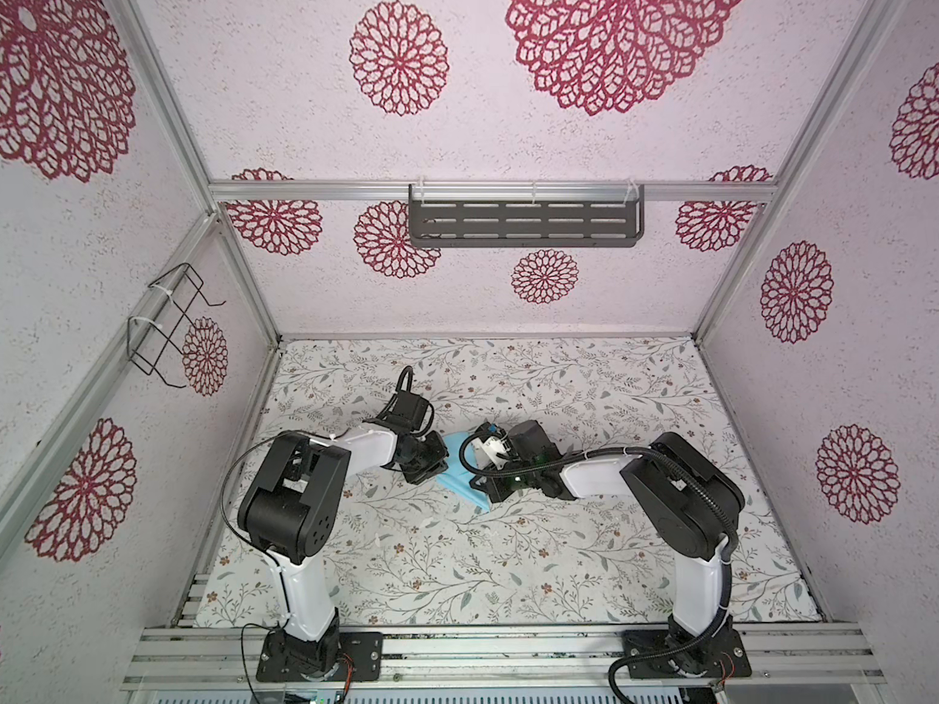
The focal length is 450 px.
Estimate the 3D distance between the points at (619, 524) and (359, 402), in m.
0.647
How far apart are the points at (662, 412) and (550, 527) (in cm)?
41.2
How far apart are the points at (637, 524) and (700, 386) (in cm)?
43.4
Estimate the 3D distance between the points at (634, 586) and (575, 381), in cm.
48.8
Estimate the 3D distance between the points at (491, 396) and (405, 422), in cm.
35.5
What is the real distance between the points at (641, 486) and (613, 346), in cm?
74.2
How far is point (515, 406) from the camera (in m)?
1.095
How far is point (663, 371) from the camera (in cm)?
117.1
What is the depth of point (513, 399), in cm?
111.2
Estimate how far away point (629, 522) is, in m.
0.909
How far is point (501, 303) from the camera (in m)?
1.220
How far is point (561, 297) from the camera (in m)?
1.206
